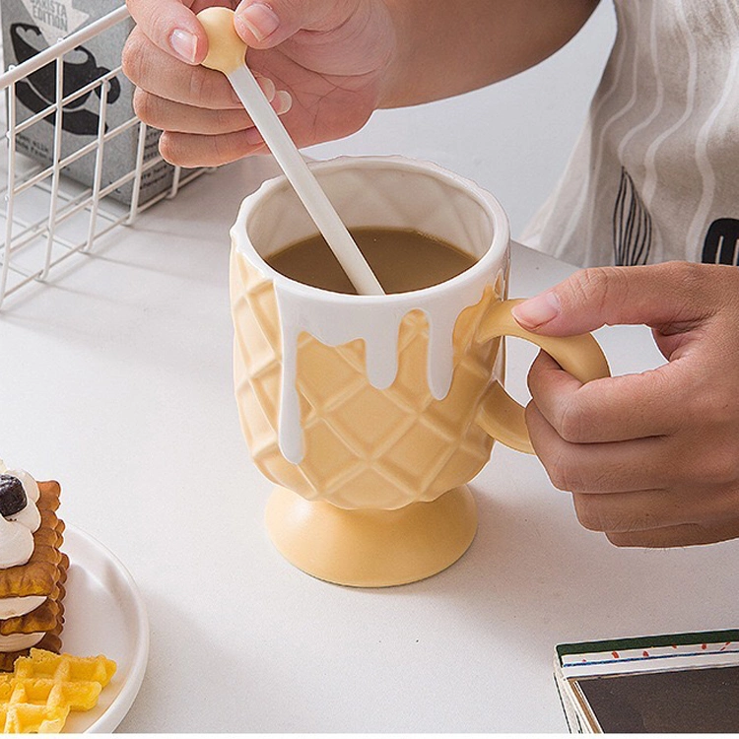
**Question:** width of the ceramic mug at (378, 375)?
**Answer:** Measured across, the ceramic mug at (378, 375) comes to 4.5 in.

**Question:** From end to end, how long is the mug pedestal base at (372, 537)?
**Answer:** The estimate for the length of the mug pedestal base at (372, 537) is 2.6 in.

